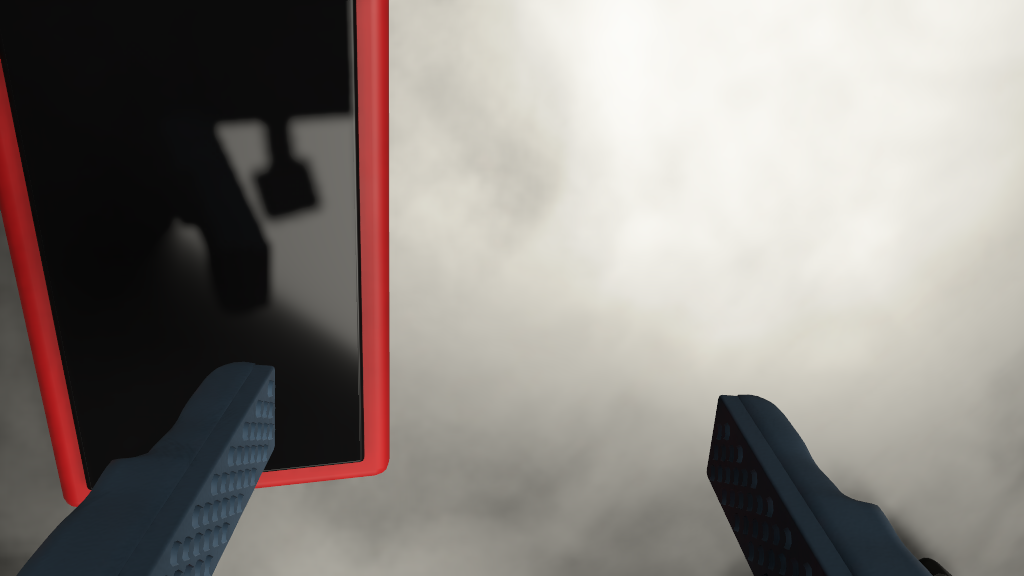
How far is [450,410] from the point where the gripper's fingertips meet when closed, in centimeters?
5.6

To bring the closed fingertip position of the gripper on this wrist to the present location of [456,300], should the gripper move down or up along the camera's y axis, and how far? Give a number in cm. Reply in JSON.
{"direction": "up", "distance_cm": 2.2}

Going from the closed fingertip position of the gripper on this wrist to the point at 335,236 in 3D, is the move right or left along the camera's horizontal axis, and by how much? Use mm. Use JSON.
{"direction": "left", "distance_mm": 33}

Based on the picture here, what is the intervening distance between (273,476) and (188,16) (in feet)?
0.343

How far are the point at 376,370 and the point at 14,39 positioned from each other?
0.095 metres

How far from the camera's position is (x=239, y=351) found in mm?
188

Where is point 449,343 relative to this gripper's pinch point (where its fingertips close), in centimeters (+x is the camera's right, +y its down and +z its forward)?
(-1.2, -1.2, 4.5)

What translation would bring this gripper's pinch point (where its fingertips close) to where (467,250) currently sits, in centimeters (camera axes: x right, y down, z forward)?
(-0.7, -3.3, 3.5)

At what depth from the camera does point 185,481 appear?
0.399 ft

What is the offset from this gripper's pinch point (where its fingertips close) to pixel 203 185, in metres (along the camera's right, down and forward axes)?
(-0.055, -0.044, 0.003)

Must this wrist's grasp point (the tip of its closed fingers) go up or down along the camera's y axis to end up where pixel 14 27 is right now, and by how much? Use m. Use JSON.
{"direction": "up", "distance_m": 0.068}

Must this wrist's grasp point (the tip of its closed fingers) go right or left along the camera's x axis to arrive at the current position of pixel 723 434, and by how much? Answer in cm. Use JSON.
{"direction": "right", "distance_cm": 4.0}

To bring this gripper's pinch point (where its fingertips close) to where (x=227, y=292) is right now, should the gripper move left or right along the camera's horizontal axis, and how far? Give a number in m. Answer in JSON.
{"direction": "left", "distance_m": 0.054}

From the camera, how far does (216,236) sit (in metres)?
0.175

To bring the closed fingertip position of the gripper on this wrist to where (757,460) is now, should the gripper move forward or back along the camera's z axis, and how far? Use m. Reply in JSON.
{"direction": "back", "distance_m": 0.025}

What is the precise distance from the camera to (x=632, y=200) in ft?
0.675

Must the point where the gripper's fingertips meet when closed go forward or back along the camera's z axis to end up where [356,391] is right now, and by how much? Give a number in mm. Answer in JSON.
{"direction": "forward", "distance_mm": 32}

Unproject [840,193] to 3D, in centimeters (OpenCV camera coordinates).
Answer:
(8.0, -2.3, 21.9)

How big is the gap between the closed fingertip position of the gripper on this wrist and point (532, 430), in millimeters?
65

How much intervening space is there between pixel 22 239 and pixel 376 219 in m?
0.066
